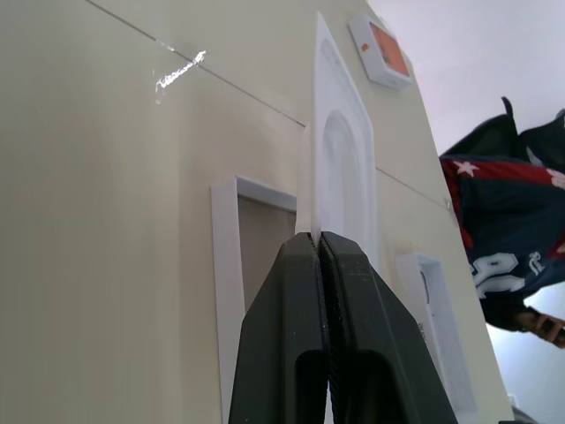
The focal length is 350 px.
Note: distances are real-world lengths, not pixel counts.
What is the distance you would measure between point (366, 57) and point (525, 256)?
26.43 inches

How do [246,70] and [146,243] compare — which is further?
[246,70]

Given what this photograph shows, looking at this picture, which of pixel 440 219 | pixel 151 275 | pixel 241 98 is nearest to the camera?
pixel 151 275

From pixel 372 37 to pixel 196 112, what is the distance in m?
0.399

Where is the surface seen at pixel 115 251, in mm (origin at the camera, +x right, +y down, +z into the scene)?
(-76, 17, 156)

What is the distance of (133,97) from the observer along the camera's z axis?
0.626 feet

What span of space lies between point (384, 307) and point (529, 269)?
1001mm

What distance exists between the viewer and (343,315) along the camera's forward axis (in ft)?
0.207

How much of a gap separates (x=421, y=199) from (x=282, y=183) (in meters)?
0.378

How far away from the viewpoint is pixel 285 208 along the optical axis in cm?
25.9

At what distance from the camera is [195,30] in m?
0.250

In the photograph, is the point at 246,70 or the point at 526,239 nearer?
the point at 246,70

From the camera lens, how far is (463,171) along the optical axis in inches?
33.23

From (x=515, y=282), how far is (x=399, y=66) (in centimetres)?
63.7

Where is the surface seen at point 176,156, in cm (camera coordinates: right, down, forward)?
(-6.2, -3.3, 20.1)

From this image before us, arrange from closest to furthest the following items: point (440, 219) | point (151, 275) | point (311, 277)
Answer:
point (311, 277), point (151, 275), point (440, 219)

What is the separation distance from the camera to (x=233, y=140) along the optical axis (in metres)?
0.244

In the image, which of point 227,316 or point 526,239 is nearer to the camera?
point 227,316

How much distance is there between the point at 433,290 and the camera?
43.4cm

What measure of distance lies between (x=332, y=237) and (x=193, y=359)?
0.117 m

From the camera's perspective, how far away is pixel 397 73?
1.896 feet

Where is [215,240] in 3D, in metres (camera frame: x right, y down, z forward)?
(-0.039, 0.016, 0.202)

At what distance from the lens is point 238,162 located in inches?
9.44
